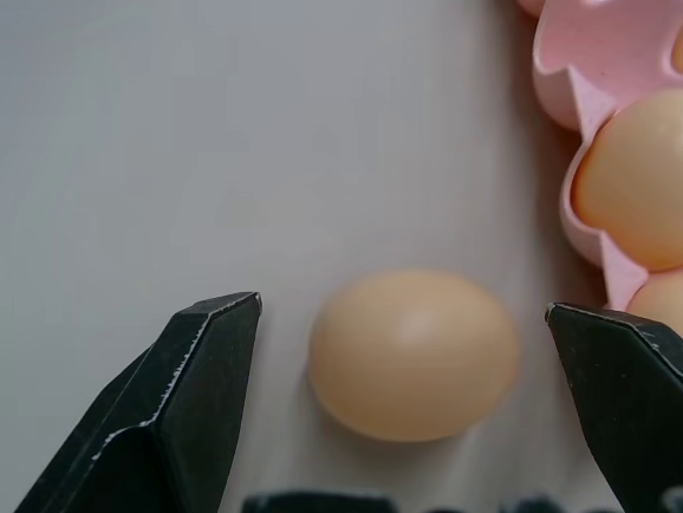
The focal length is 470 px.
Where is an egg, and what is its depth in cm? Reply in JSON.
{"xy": [416, 348], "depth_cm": 8.9}
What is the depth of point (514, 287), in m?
0.131
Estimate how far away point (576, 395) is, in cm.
9.1
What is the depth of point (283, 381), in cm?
11.1
